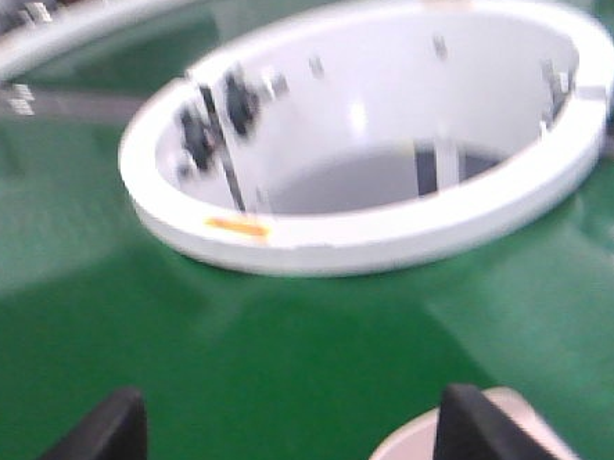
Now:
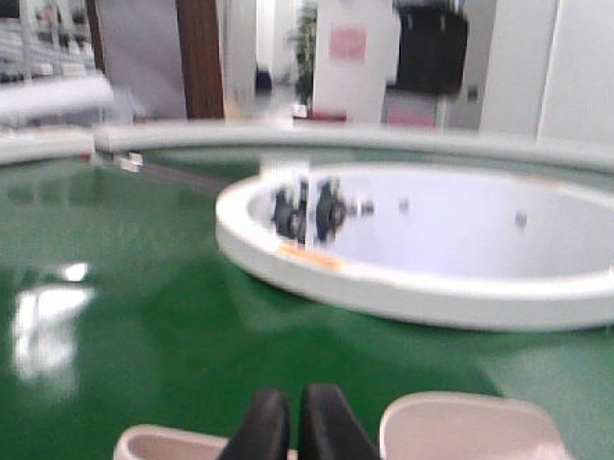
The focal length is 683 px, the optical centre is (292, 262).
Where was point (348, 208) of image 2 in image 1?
[260, 94]
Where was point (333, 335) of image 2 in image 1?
[285, 318]
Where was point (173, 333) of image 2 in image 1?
[127, 371]
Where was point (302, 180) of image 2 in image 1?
[202, 87]
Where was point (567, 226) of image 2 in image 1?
[490, 47]
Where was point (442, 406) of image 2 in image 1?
[411, 435]
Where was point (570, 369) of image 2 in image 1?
[523, 287]
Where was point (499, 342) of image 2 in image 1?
[449, 271]
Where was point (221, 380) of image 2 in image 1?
[190, 426]
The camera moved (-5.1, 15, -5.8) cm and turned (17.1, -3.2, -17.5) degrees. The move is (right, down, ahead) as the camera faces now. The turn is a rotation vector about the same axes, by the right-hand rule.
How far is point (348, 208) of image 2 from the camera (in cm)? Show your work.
Same point in image 1: (260, 94)
Lens distortion: small
With the camera's turn undone = (260, 94) rotated by (-17.1, 3.2, 17.5) degrees = (318, 302)
Shift in y = 302 - 208 = 94 px
Pixels from centre = 302 - 262 = 40 px
Depth = (focal length · move down - pixels from centre · move ahead) / shift = (683 · 15 - 40 · (-5.8)) / 94 = (10245 - (-232)) / 94 = 10477 / 94 = 111.5 cm
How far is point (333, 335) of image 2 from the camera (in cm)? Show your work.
Same point in image 1: (285, 318)
Lens distortion: small
With the camera's turn undone = (285, 318) rotated by (-17.1, 3.2, 17.5) degrees = (273, 533)
Shift in y = 533 - 335 = 198 px
Pixels from centre = 533 - 262 = 271 px
Depth = (focal length · move down - pixels from centre · move ahead) / shift = (683 · 15 - 271 · (-5.8)) / 198 = (10245 - (-1571.8)) / 198 = 11816.8 / 198 = 59.7 cm
